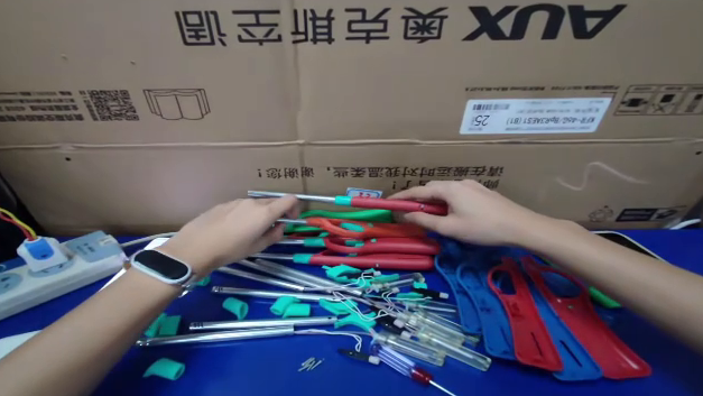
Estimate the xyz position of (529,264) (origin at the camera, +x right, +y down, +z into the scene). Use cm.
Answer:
(18.6, 9.2, 39.2)

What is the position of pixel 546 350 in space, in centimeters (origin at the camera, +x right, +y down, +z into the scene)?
(15.3, 15.8, 29.7)

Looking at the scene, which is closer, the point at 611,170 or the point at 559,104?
the point at 559,104

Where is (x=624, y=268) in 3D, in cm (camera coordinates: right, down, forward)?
(18.4, 6.2, 25.7)

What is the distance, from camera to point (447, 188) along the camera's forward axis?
0.346 meters

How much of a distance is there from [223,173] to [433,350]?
31.6 centimetres

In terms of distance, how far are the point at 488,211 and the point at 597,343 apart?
0.541ft

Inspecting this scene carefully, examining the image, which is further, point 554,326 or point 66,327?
point 554,326

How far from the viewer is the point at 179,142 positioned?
0.380 metres

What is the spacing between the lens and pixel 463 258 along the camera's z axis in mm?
415

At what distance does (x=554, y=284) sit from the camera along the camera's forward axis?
373 millimetres

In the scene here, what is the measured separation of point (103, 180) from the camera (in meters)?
0.408

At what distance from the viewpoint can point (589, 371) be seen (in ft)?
0.961

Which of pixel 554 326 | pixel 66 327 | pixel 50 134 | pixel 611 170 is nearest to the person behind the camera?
pixel 66 327

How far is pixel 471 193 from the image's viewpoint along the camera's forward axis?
1.100 feet

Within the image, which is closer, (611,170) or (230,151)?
(230,151)

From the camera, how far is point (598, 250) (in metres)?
0.271

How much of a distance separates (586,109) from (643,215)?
0.807 ft

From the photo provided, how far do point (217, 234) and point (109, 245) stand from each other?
0.618 ft

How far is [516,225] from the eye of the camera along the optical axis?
307 mm

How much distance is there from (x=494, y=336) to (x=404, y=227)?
0.178 metres

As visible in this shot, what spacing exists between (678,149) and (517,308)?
1.038ft

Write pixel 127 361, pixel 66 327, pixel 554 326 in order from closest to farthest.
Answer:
1. pixel 66 327
2. pixel 127 361
3. pixel 554 326
